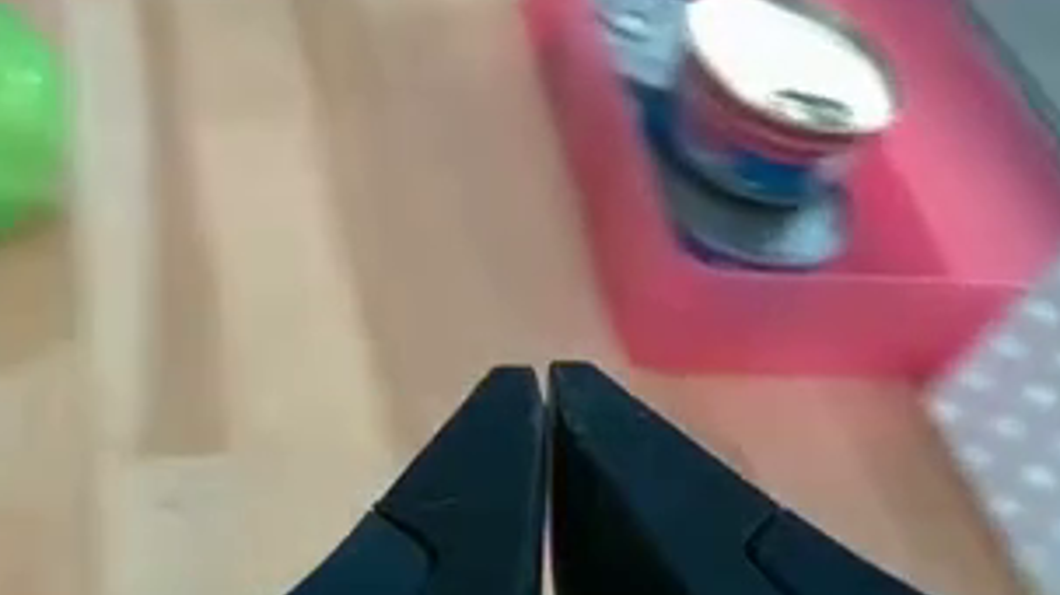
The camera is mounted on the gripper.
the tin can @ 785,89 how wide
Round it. 0.08 meters.
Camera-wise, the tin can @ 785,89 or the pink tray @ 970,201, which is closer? The tin can.
